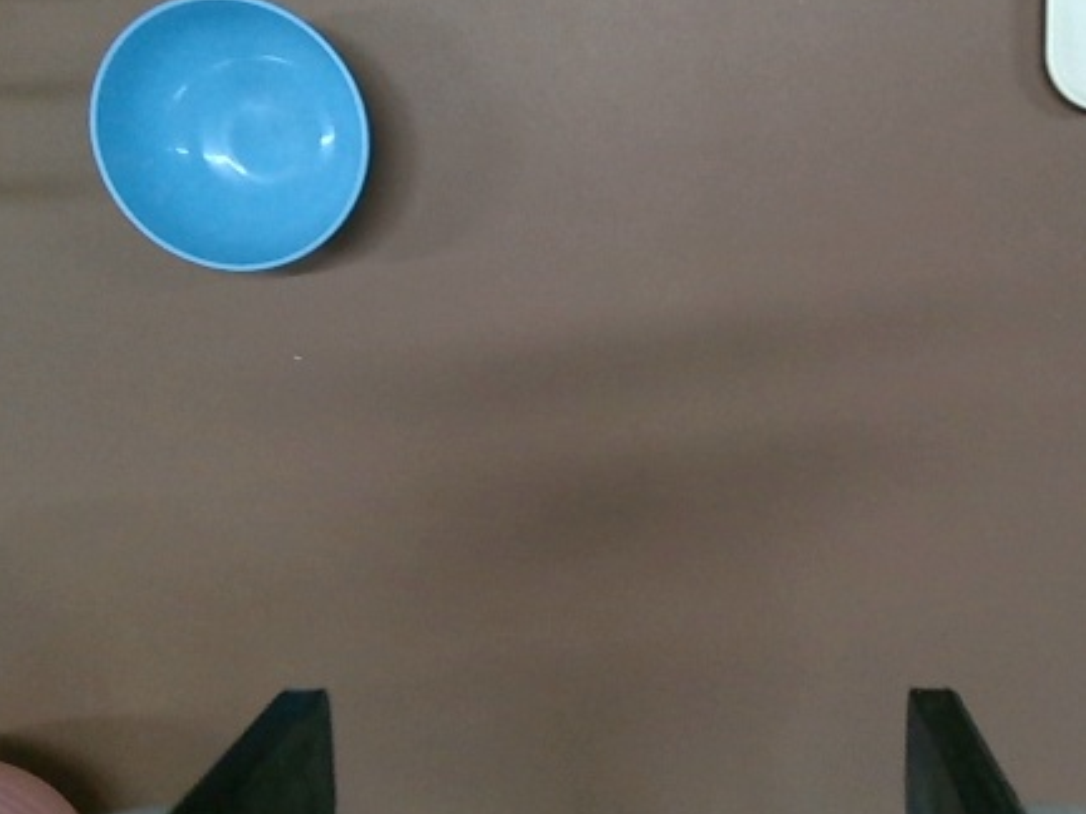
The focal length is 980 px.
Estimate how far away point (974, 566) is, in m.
0.60
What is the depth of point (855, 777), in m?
0.63
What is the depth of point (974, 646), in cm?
61.2
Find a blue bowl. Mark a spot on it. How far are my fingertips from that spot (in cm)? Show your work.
Where the fingertips would meet: pixel (623, 710), depth ≈ 16.4 cm
Blue bowl: pixel (227, 111), depth ≈ 51.6 cm
Forward = object depth − fingertip depth = 51.6 − 16.4 = 35.2 cm
Right of the fingertips ≈ -23.3 cm
Down from the fingertips ≈ -18.5 cm
Distance = √(forward² + right² + down²) = √(35.2² + (-23.3)² + (-18.5)²) = 46.1 cm
